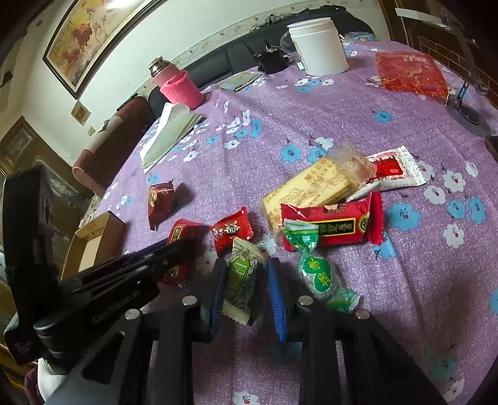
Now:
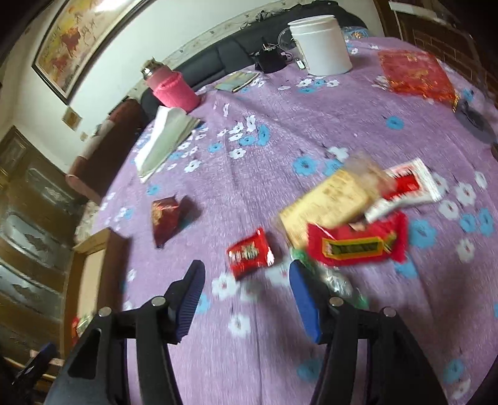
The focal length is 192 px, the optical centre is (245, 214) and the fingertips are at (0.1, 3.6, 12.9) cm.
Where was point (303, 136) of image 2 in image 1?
[292, 128]
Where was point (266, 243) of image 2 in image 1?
[248, 220]
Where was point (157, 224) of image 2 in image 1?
[152, 206]
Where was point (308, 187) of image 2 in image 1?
[292, 173]
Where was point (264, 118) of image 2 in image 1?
[258, 112]
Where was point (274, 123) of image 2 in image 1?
[266, 116]
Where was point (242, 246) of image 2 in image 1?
[226, 224]
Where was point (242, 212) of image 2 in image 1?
[230, 195]
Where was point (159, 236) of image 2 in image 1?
[154, 219]
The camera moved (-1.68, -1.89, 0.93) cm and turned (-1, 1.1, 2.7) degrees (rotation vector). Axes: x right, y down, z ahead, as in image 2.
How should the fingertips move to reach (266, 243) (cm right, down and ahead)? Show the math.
Match in image 1: (248, 220)
Lens distortion: small
Without the rotation = (248, 220) rotated by (1, -1.1, -2.7) degrees = (245, 217)
Shift in y = 217 - 243 = -26 px
Pixels from centre = 217 - 214 = 3 px
Depth = (focal length * move down - pixels from centre * move ahead) / shift = (192 * (-1.89) - 3 * 0.93) / (-26) = (-362.88 - 2.79) / (-26) = -365.67 / (-26) = 14.1 cm
Right of the camera = (x - centre x) * depth / focal length = (266 - 245) * 14.1 / 192 = 1.5 cm
Down from the camera = (y - centre y) * depth / focal length = (243 - 214) * 14.1 / 192 = 2.1 cm
Offset = (right, down, depth) - fingertips = (1.5, 2.1, 14.1) - (0.1, 3.6, 12.9) = (1.4, -1.5, 1.2) cm
Between the fingers? no
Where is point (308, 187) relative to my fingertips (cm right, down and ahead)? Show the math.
Match in image 1: (292, 173)
Lens distortion: small
Without the rotation = (292, 173) rotated by (1, -1.1, -2.7) degrees = (286, 168)
Shift in x = 286 - 308 = -22 px
Pixels from centre = 286 - 245 = 41 px
Depth = (focal length * move right - pixels from centre * move ahead) / shift = (192 * (-1.68) - 41 * 0.93) / (-22) = (-322.56 - 38.13) / (-22) = -360.69 / (-22) = 16.4 cm
Right of the camera ≈ 5.6 cm
Down from the camera ≈ -2.4 cm
Offset = (right, down, depth) - fingertips = (5.6, -2.4, 16.4) - (0.1, 3.6, 12.9) = (5.5, -6.0, 3.5) cm
Between the fingers? no
